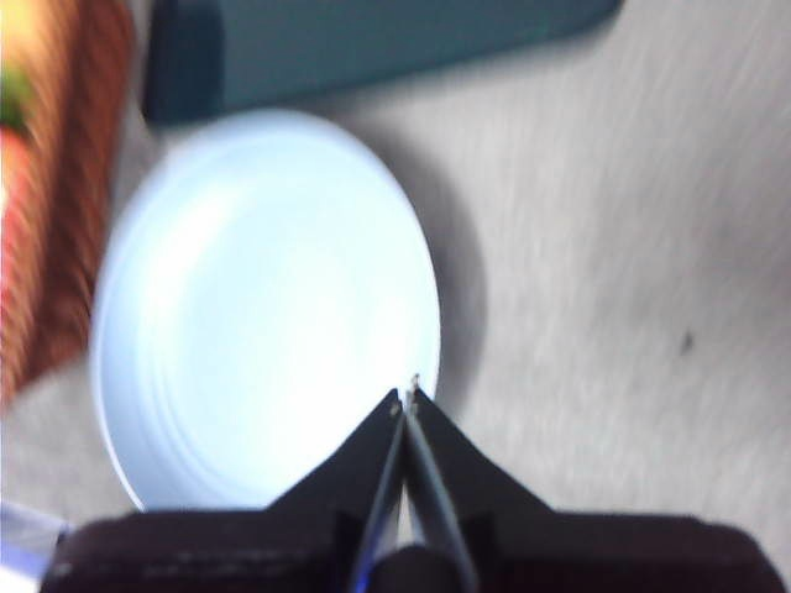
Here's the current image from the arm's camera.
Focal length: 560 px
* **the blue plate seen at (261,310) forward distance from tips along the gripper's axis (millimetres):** 149
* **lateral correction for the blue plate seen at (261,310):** left
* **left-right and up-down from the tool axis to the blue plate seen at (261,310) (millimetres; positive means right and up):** [-71, -34]
